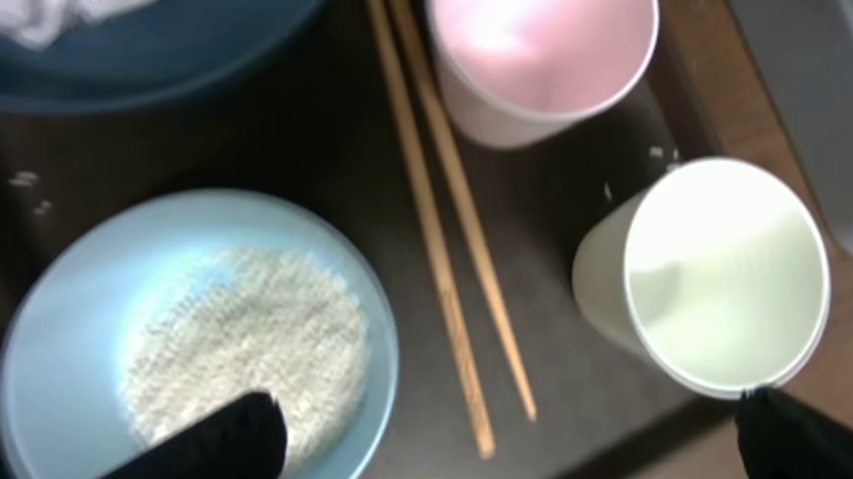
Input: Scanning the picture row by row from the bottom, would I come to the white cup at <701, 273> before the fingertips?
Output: no
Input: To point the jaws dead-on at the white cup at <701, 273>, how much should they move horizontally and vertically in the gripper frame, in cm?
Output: right 8.4, down 4.9
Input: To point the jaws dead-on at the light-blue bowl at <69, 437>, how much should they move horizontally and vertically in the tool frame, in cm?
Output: left 14.8, down 7.3
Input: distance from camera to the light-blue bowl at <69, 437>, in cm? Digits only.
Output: 18.3
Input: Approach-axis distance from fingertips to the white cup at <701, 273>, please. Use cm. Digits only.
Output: 13.0
